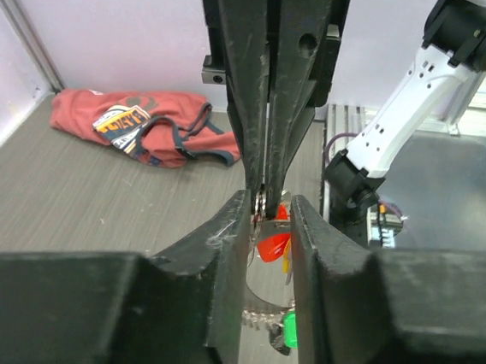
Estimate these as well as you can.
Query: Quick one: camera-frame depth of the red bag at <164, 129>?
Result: 0.688 meters
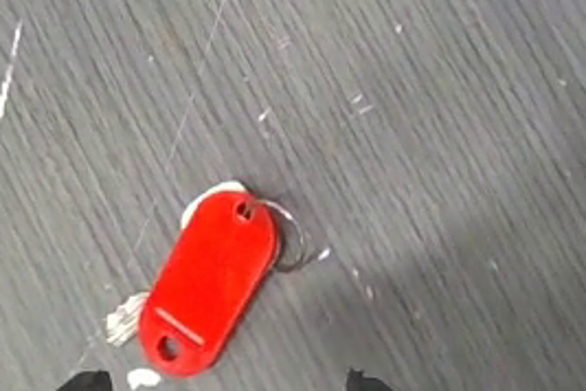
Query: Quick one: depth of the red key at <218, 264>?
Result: 0.198 meters
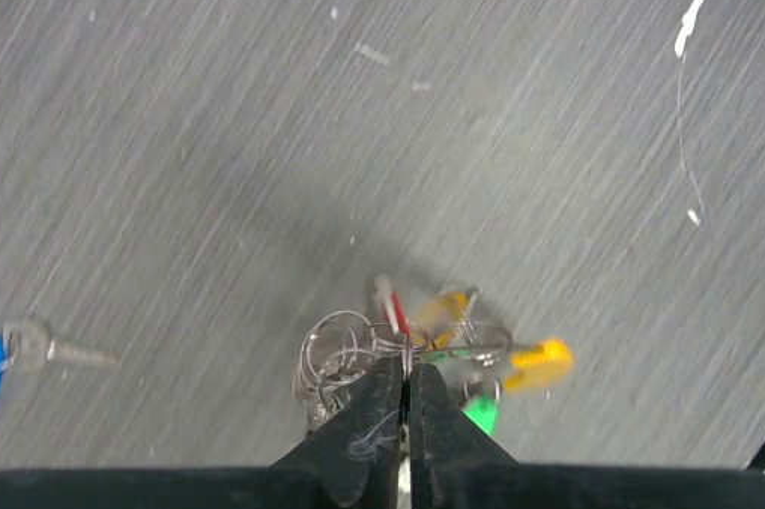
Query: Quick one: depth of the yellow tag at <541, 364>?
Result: 0.283 meters
